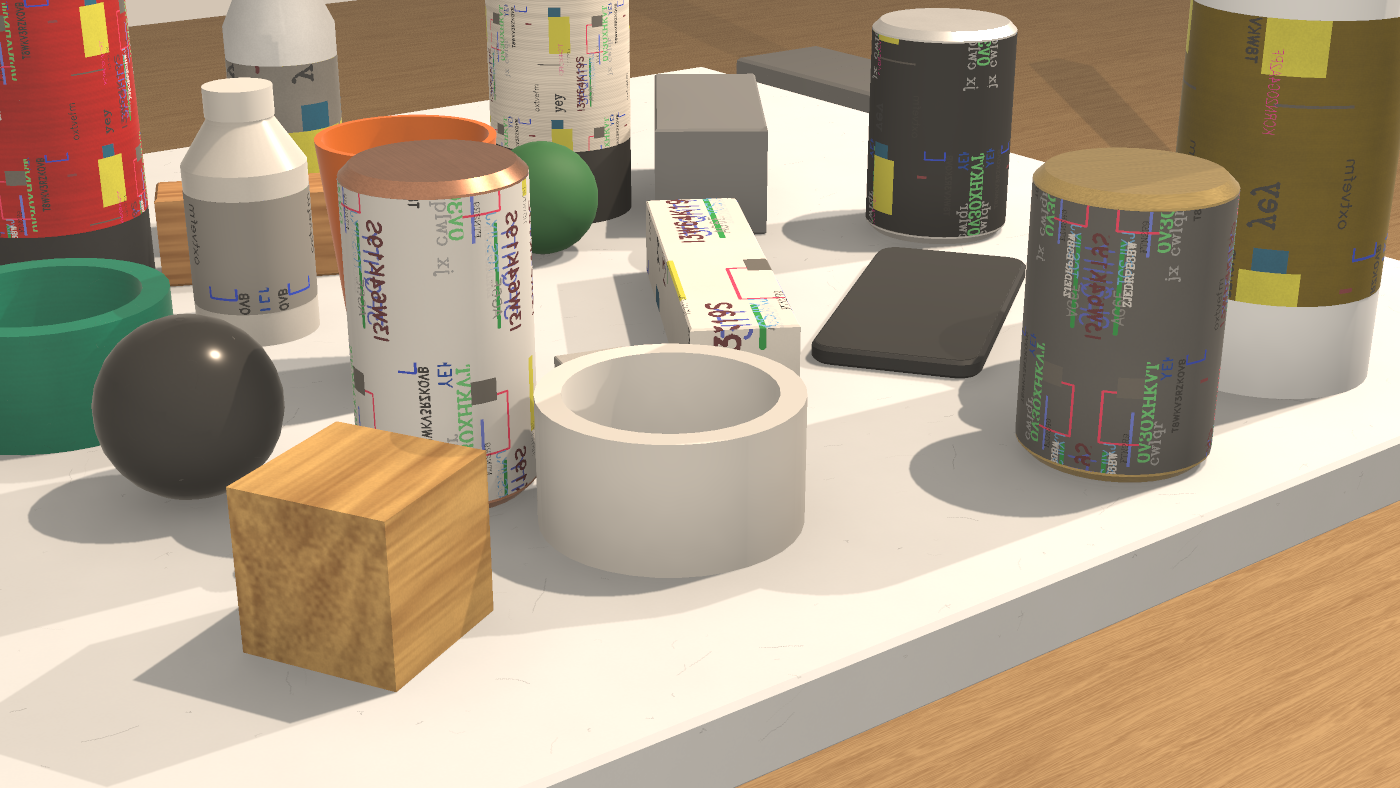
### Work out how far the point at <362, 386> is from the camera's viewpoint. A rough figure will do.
I'd say 65 centimetres.

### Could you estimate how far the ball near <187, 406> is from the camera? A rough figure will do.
I'd estimate 64 centimetres.

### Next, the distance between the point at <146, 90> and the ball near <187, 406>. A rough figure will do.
That's roughly 396 centimetres.

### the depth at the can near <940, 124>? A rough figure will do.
94 centimetres, roughly.

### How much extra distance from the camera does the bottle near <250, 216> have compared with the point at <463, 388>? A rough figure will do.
Estimated 16 centimetres.

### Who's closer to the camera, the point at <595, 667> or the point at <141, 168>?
The point at <595, 667> is the nearer one.

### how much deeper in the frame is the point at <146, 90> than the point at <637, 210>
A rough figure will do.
335 centimetres, approximately.

